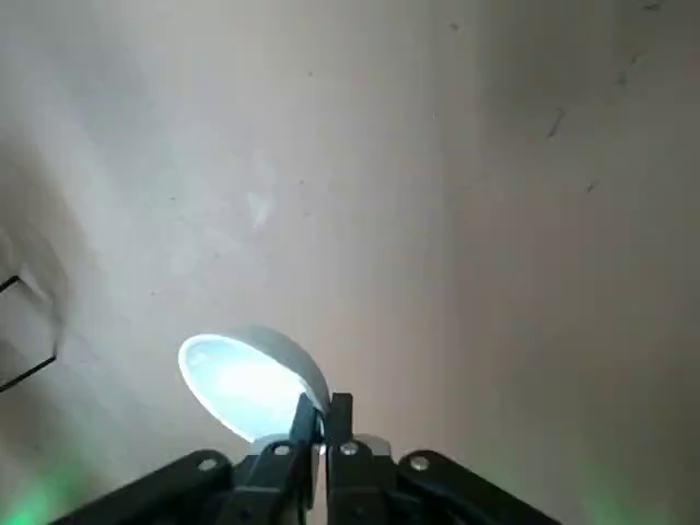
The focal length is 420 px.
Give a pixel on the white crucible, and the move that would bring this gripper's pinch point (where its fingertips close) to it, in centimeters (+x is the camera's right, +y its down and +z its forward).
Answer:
[253, 375], offset (-3.0, -1.1, 1.2)

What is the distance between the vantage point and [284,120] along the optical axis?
0.320 metres

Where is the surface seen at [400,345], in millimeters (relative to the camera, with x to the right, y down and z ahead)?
(48, 79, 412)

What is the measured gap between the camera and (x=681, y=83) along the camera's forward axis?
27.8cm

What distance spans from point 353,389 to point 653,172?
0.330 meters

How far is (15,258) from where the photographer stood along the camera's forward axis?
16.29 inches

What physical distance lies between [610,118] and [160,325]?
1.434ft

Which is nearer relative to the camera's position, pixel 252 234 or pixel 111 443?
pixel 252 234

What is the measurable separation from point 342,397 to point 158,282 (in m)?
0.324

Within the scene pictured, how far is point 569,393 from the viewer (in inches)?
16.49

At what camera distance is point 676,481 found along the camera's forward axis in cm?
46.3

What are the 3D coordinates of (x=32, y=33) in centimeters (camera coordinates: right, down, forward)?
(-23.4, -16.9, 30.9)

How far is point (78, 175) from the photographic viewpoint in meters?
0.362

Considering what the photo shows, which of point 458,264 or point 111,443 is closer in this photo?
point 458,264

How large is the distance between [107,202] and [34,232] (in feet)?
0.298

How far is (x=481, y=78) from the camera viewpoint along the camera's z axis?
29.0 centimetres

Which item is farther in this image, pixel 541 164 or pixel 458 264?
pixel 458 264

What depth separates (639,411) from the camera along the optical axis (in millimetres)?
421
